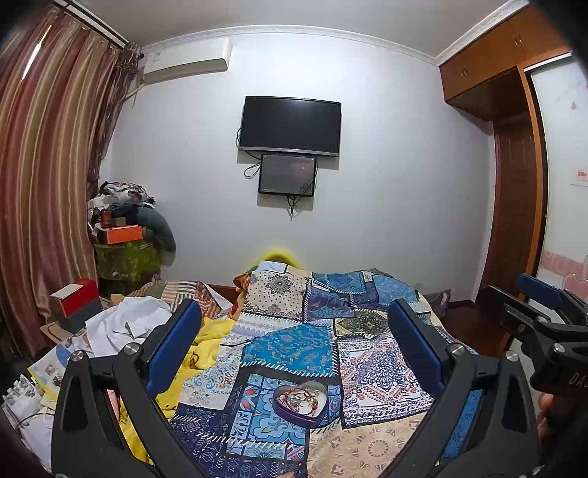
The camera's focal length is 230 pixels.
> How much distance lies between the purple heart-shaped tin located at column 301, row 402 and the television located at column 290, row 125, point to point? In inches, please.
64.6 in
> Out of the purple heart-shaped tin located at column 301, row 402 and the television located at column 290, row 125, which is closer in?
the purple heart-shaped tin
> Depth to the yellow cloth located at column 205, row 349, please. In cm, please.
53.7 cm
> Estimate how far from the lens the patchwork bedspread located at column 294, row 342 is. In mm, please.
540 mm
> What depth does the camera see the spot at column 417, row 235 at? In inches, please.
68.7 in
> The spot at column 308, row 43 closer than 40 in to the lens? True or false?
false
